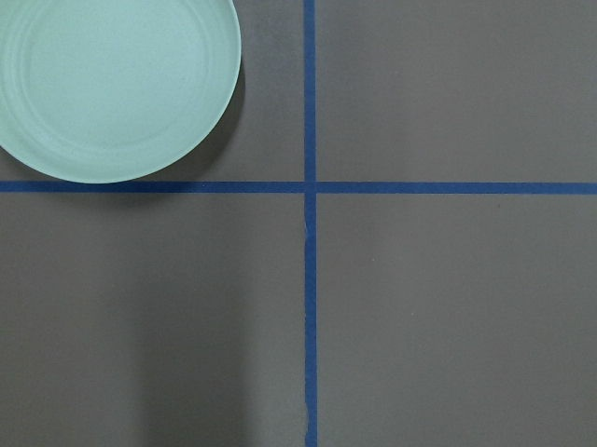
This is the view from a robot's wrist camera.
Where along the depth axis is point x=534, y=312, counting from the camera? 38.0 centimetres
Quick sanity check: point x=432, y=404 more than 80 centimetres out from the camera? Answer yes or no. no
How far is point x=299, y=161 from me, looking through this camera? 38.0 centimetres
